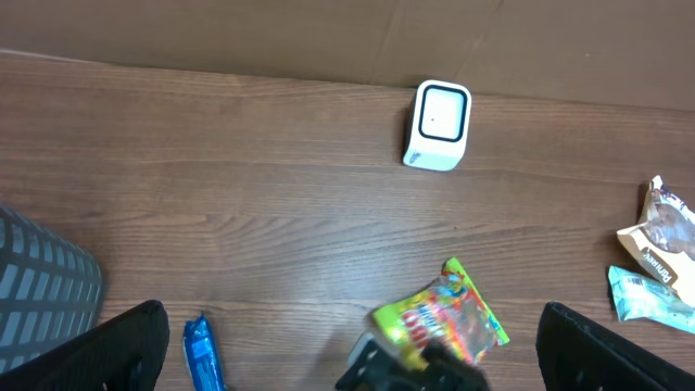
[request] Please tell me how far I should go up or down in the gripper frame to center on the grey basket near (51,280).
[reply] The up/down offset of the grey basket near (51,280) from the tool axis, in the gripper's own frame, is 14.6 cm down.
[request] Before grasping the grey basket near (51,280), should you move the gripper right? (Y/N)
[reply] N
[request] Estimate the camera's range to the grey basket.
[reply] Measured from the camera, the grey basket is 33.2 cm away.
